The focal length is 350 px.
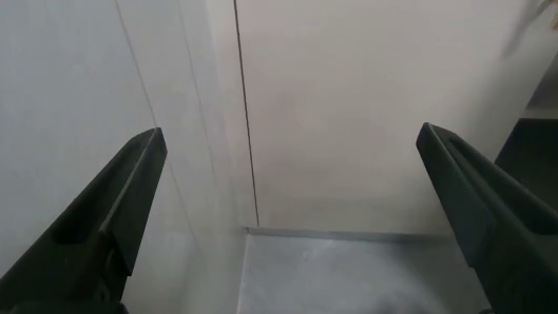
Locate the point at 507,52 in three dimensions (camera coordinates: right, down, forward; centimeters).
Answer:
(28.6, -13.1, 43.4)

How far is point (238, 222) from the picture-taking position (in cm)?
67.1

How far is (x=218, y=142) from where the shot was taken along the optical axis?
0.475m

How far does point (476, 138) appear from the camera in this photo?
0.531 m

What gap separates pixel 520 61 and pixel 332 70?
0.779ft

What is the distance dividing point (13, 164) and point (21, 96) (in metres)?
0.028

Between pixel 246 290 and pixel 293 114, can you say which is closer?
pixel 293 114

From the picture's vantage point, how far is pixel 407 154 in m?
0.557

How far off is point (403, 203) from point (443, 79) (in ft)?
0.860

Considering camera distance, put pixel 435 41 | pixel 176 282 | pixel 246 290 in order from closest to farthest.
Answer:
pixel 176 282, pixel 435 41, pixel 246 290

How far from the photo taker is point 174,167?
30.9 centimetres

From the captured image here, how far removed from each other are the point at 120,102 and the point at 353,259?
0.670 m

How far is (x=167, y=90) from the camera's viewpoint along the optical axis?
279 millimetres

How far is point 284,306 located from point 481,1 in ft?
1.973

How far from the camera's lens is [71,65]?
0.529 feet

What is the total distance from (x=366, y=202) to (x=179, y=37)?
1.529 feet

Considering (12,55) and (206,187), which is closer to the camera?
(12,55)

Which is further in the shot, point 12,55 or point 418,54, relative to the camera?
point 418,54

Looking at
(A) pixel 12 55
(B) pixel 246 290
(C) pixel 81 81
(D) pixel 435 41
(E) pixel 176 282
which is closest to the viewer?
(A) pixel 12 55

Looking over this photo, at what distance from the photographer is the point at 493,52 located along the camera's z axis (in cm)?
43.4

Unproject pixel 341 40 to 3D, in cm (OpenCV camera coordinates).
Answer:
(7.7, -14.5, 42.8)

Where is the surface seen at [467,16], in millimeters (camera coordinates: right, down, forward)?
(220, -165, 403)

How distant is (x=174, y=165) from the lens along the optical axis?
0.309 metres
